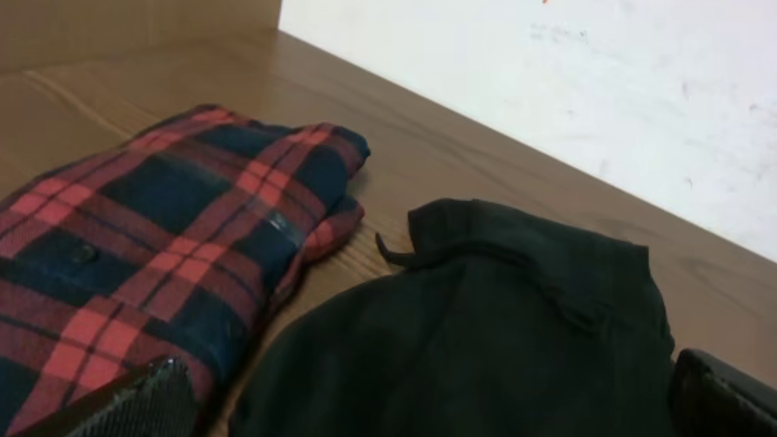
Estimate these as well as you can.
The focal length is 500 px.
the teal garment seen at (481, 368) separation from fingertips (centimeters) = 17
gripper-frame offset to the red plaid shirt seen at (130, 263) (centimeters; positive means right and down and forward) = -14, 6, 13
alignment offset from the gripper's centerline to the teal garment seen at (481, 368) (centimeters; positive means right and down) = 3, 11
